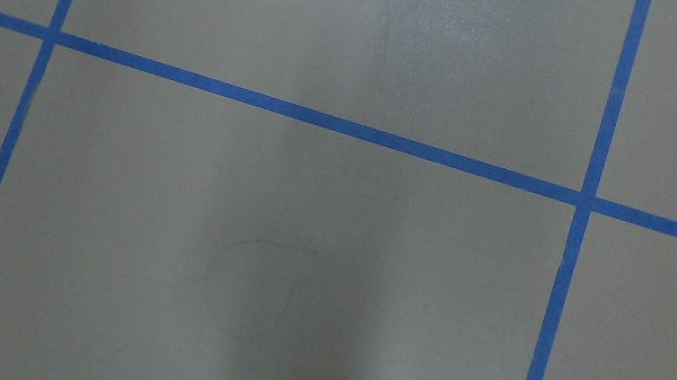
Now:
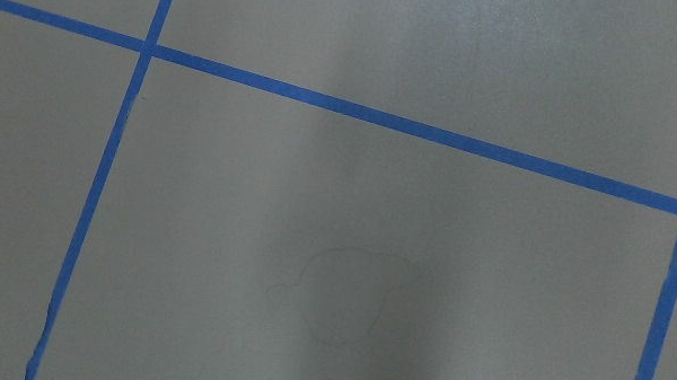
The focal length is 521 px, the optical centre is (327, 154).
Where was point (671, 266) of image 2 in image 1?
[565, 254]
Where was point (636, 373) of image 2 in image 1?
[533, 357]
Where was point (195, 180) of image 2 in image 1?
[101, 173]
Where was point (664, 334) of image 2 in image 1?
[558, 319]
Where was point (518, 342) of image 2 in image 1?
[422, 330]
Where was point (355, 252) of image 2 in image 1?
[265, 244]
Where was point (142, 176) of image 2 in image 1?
[44, 168]
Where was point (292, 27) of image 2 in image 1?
[203, 16]
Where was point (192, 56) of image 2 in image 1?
[98, 44]
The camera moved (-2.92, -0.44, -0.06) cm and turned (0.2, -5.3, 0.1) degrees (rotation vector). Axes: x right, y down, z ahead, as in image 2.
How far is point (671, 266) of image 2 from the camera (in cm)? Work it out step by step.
In image 1: (565, 254)
Lens distortion: small
With the camera's turn undone = (565, 254) rotated by (-0.2, 5.3, -0.1) degrees = (626, 260)
Shift in x = 626 - 671 = -45 px
Pixels from centre = 626 - 327 = 299 px
Depth = (focal length * move right - pixels from centre * move ahead) / shift = (521 * (-2.92) - 299 * (-0.06)) / (-45) = (-1521.32 - (-17.94)) / (-45) = -1503.38 / (-45) = 33.4 cm
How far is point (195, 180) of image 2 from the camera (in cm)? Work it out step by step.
In image 1: (101, 173)
Lens distortion: small
With the camera's turn undone = (101, 173) rotated by (-0.2, 5.3, -0.1) degrees = (156, 174)
Shift in x = 156 - 195 = -39 px
Pixels from centre = 156 - 327 = -171 px
Depth = (focal length * move right - pixels from centre * move ahead) / shift = (521 * (-2.92) - (-171) * (-0.06)) / (-39) = (-1521.32 - 10.26) / (-39) = -1531.58 / (-39) = 39.3 cm
